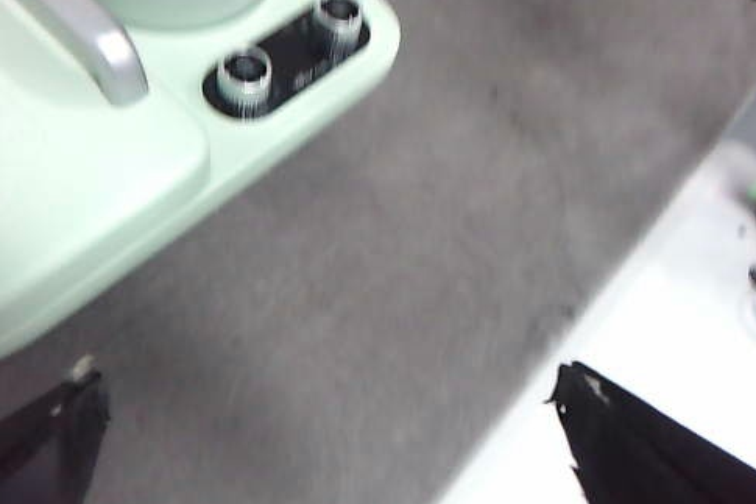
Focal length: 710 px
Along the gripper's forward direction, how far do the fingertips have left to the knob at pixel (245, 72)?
328 mm
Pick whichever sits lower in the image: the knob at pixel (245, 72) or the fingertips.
the fingertips
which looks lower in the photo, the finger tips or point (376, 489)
point (376, 489)
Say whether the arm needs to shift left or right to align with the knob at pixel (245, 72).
left
